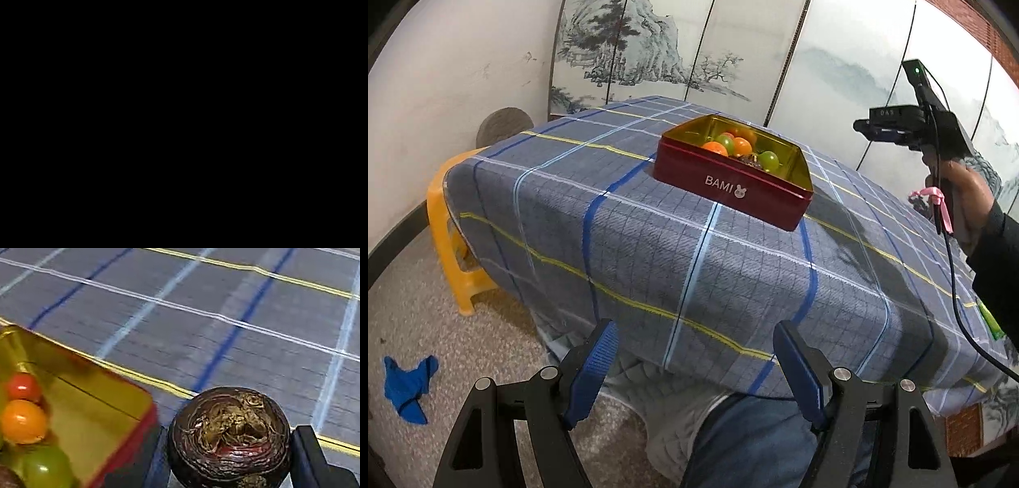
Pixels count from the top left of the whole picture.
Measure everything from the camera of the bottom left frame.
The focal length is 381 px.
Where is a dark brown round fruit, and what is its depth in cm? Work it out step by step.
Position in the image: (230, 446)
Opposite edges: (168, 436), (289, 459)
Span in the image = √((289 - 168)² + (459 - 436)²) = 123 px
Actual span ≈ 3.8 cm
Distance from the camera = focal length · actual span / span in the image = 381 · 3.8 / 123 = 11.8 cm
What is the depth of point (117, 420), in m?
0.293
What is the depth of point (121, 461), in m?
0.222
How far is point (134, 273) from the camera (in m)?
0.471
